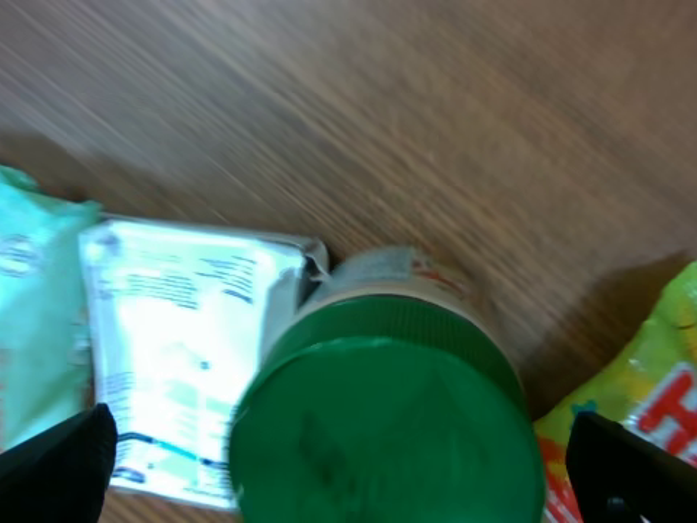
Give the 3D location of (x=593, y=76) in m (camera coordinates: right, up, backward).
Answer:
(0.077, 0.058, -0.147)

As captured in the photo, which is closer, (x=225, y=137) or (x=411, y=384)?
(x=411, y=384)

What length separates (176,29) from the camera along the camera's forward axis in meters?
0.164

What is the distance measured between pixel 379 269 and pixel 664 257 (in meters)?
0.098

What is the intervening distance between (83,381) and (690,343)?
0.703 ft

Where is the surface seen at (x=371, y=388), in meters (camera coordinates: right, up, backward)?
(0.004, -0.024, -0.091)

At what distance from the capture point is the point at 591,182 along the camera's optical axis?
0.506 feet

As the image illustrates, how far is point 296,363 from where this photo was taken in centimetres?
9.2

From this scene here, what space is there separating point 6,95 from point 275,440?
0.177m

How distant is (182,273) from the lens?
15.5 cm

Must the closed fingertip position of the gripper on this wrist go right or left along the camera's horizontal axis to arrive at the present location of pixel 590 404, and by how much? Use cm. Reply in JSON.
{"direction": "right", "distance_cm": 7.8}

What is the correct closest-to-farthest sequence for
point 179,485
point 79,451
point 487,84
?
point 79,451, point 487,84, point 179,485

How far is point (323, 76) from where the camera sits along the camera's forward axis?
160mm

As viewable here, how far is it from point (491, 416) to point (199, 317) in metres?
0.105

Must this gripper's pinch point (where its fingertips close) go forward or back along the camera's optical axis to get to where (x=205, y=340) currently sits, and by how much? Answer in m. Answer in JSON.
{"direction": "forward", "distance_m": 0.066}

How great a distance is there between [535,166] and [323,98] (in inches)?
2.94

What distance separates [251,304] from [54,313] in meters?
0.072

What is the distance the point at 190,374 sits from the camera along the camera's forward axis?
0.166m

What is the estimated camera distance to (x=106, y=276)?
15.9cm

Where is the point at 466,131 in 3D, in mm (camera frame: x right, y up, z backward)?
(39, 43, -157)

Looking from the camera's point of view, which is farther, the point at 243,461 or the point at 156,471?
the point at 156,471

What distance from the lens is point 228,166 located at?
0.565ft

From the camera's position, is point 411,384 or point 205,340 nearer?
point 411,384

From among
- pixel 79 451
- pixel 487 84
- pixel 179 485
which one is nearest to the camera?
pixel 79 451

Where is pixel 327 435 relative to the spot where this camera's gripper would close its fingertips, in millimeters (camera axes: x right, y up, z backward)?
(-3, 0, 0)

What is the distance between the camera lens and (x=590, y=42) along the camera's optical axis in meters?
0.145

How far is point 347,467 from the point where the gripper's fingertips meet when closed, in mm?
7
